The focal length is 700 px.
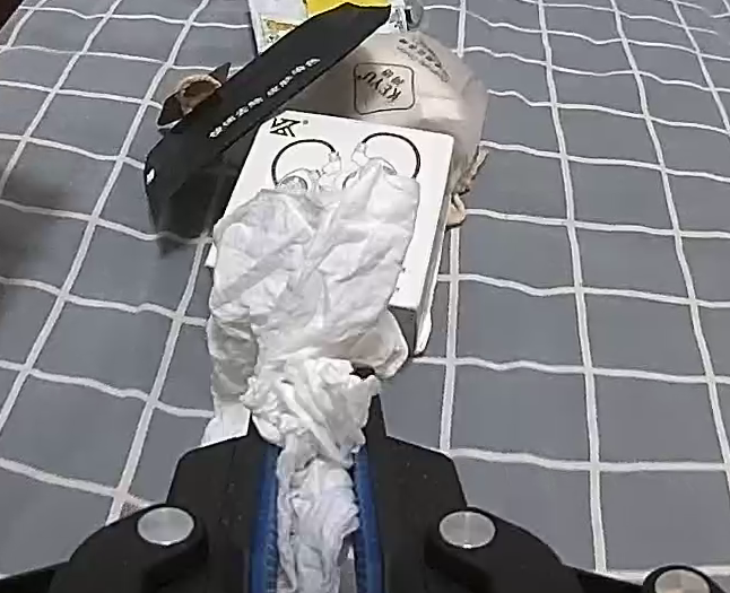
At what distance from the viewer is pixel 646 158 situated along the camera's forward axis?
30.5 centimetres

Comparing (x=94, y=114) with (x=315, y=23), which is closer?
(x=315, y=23)

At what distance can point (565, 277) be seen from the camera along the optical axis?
0.859 ft

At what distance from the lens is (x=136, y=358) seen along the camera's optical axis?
0.232 meters

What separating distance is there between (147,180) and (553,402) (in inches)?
7.09

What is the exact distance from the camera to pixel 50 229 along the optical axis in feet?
0.860

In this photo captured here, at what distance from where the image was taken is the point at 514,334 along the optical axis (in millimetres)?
244

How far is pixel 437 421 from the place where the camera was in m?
0.221

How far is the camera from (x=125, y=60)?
32.9 centimetres

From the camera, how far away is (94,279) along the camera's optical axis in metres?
0.252

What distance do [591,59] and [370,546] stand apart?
0.341 meters

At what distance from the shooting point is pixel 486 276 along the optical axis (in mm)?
261

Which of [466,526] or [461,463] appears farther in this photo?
[461,463]

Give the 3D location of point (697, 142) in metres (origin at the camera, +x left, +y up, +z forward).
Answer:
(-0.168, 0.073, 0.316)

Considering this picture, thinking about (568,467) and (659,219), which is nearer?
(568,467)

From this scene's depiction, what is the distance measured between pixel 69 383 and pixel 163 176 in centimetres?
9.1

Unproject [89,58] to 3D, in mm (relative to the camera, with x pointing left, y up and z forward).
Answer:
(143, 122, 327)

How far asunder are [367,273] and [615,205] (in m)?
0.216

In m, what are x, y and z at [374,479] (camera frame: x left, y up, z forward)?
(-0.001, -0.024, 0.089)

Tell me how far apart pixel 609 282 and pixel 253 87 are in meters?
0.159

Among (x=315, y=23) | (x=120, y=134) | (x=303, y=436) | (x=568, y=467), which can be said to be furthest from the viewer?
(x=120, y=134)

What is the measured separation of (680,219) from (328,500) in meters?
0.244

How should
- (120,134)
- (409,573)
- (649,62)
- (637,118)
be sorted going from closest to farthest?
(409,573), (120,134), (637,118), (649,62)
